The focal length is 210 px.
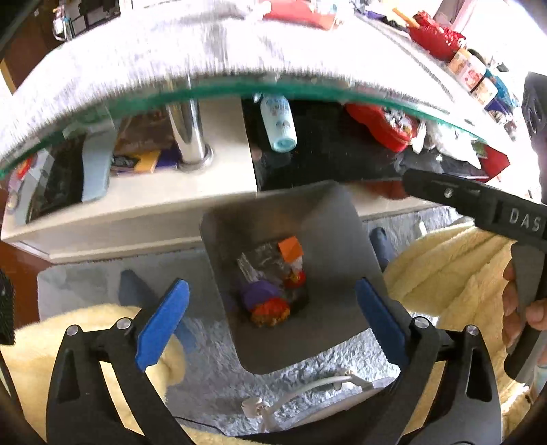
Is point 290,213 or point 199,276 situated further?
point 199,276

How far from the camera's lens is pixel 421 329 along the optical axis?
0.197 ft

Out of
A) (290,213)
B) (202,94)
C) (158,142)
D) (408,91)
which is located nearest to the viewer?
(202,94)

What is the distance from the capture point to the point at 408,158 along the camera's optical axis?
0.363m

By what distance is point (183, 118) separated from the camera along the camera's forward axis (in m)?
0.186

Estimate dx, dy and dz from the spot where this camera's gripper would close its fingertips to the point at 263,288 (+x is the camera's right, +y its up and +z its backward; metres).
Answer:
(-0.021, -0.095, -0.263)

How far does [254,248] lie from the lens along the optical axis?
1.358 ft

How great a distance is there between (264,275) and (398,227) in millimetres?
422

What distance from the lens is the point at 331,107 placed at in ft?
1.192

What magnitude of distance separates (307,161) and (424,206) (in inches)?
20.38

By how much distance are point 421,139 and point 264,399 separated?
0.649m

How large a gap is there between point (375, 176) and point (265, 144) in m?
0.188

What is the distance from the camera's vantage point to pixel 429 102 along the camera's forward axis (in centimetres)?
14.3

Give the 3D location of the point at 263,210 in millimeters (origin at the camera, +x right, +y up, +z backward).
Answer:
(-15, 14, -294)

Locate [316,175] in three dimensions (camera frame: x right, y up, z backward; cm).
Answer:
(6.2, 6.5, -29.8)

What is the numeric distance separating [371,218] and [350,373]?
395mm

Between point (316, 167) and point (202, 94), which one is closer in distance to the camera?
point (202, 94)

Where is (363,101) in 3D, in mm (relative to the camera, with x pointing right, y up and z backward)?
(67, 90, -131)

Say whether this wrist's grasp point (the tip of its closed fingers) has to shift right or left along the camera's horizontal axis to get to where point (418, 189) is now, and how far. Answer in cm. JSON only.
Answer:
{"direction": "right", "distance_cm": 9.2}

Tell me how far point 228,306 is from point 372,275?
181mm

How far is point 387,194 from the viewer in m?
0.458

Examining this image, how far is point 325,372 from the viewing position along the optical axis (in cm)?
38.3

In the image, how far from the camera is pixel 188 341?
36.7cm

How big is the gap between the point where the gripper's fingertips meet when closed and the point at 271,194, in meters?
0.144

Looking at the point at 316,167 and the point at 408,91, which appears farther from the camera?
the point at 316,167

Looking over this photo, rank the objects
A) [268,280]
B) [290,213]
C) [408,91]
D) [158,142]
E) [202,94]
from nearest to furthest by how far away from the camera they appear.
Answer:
[202,94] < [408,91] < [158,142] < [290,213] < [268,280]

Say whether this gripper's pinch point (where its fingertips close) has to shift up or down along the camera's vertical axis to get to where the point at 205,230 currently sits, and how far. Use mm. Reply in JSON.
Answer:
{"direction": "up", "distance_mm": 24}
